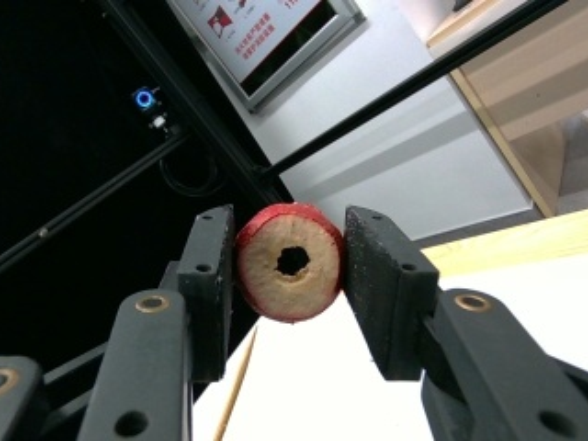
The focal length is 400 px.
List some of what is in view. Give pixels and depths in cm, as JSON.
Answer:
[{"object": "poster", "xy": [260, 32], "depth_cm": 153.7}]

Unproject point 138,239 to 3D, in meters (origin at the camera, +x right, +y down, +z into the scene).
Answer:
(-0.558, 0.069, 1.387)

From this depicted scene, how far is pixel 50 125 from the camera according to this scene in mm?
1251

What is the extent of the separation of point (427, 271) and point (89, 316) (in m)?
1.378

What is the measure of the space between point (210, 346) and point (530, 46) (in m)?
1.442

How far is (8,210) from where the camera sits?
3.697 feet

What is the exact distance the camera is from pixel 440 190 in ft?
5.155

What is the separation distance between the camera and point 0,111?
3.801 ft

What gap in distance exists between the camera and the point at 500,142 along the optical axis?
1.398m

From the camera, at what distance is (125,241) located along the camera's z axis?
4.441 feet

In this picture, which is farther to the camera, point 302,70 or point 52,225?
point 302,70

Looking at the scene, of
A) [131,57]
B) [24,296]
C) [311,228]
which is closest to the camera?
[311,228]

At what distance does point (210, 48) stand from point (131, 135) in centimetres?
53.7

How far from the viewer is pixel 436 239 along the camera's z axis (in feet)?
5.538

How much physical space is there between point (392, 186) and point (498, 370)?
165.4cm

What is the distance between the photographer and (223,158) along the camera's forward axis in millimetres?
1546

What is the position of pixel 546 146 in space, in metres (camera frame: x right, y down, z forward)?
(0.983, -0.292, 1.646)

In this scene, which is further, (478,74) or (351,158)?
(351,158)
